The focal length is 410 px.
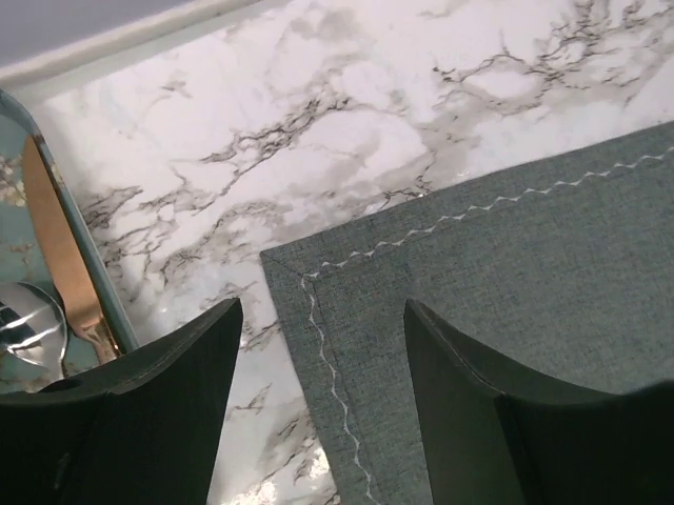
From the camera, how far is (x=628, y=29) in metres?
0.295

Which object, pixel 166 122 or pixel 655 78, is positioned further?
pixel 655 78

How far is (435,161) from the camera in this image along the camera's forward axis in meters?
0.272

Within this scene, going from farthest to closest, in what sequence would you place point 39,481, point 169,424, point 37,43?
point 37,43, point 169,424, point 39,481

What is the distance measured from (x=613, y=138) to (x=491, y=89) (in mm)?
96

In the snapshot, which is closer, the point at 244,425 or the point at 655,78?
the point at 244,425

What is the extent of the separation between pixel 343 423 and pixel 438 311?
9.3cm

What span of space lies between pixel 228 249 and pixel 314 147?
8.4cm

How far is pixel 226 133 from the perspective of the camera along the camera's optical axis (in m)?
0.256

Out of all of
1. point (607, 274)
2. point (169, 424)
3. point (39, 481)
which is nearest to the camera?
point (39, 481)

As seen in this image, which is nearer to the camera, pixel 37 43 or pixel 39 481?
pixel 39 481

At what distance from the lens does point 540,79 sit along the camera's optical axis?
28.4 cm

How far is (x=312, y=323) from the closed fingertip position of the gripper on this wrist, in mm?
110

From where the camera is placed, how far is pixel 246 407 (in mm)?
250

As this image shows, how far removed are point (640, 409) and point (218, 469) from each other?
258mm

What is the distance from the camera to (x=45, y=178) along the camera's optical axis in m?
0.232

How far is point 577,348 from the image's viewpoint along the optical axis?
0.914ft

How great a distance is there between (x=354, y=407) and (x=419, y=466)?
2.28 inches

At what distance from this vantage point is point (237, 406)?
9.82 inches

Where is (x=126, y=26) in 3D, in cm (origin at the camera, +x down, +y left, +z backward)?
(-14.2, 13.1, -25.1)

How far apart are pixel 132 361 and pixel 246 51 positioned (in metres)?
0.230

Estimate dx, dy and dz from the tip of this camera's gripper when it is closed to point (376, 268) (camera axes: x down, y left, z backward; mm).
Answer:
(-12, -30, -114)

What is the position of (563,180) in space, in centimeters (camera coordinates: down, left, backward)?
(-5.3, -15.5, -28.2)

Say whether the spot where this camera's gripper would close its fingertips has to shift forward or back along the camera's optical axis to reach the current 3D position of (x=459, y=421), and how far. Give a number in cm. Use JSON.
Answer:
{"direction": "back", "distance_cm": 6.5}

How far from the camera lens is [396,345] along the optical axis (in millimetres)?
263

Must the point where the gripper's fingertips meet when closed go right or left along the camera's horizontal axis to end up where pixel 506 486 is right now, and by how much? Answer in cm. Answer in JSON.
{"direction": "right", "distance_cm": 3.3}

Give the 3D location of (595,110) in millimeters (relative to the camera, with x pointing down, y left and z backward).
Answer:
(-104, -181, -288)
